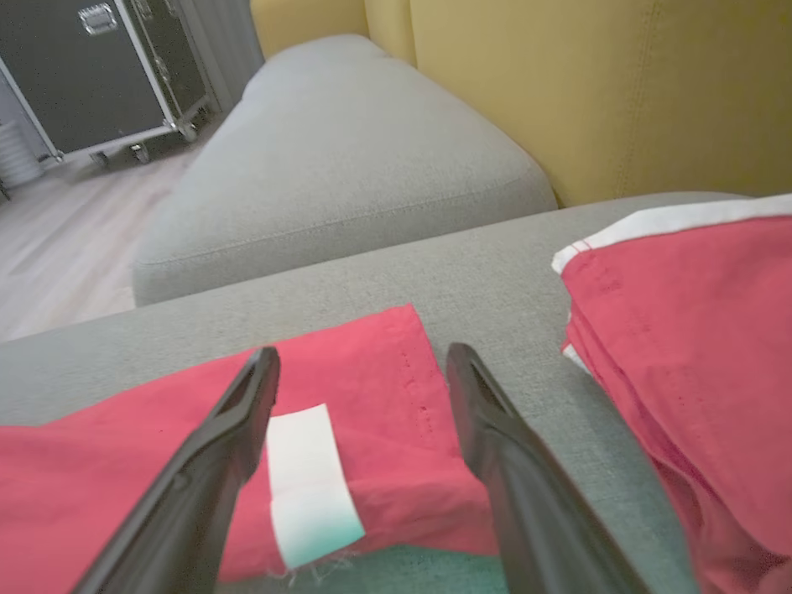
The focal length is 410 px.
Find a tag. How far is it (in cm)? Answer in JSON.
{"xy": [306, 477], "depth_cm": 14.6}
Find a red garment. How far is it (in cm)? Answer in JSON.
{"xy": [71, 484], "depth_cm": 17.4}
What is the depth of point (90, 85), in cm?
205.6
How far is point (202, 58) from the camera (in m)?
2.937
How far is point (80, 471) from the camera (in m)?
0.178
